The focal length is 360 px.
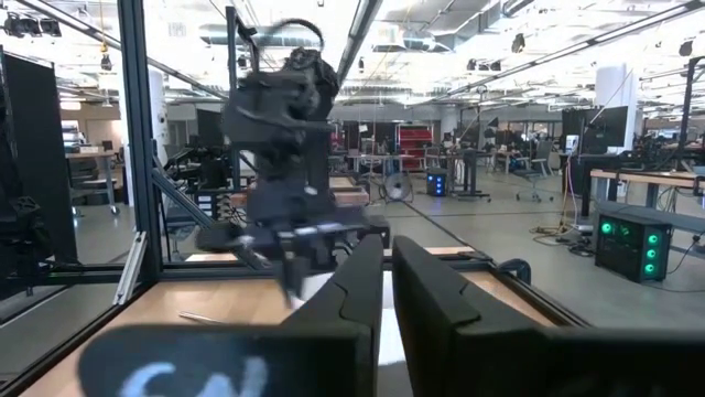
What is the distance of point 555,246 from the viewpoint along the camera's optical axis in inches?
137.70

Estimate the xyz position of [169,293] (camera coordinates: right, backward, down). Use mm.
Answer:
(-363, -707, 198)

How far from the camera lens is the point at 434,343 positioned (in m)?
0.070

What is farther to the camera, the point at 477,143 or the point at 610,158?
the point at 477,143

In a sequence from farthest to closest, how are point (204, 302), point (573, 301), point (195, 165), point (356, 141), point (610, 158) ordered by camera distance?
point (356, 141) > point (610, 158) > point (573, 301) > point (195, 165) > point (204, 302)

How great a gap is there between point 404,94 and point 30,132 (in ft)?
12.624

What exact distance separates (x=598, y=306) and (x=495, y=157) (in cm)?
286.5

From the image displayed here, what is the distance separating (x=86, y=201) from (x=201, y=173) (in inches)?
91.05

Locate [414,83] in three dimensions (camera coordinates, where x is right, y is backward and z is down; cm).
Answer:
(84.8, -468.4, -146.9)

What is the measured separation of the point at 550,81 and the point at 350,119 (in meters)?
2.746

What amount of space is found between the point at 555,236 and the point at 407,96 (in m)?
2.461

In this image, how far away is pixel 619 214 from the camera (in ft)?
9.858

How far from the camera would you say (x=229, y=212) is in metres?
1.889

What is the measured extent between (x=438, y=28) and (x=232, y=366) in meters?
4.996

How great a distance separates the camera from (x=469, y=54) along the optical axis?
182.49 inches

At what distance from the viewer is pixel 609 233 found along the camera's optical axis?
9.925 feet

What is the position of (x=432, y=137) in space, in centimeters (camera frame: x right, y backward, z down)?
(109.8, -477.0, -76.9)

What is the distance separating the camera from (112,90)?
3693 millimetres

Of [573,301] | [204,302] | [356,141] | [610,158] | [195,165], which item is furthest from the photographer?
[356,141]

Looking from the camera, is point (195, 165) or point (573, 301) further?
point (573, 301)

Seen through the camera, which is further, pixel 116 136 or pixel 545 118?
pixel 545 118

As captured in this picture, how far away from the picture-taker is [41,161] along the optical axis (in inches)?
81.74

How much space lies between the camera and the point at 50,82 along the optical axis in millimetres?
2140
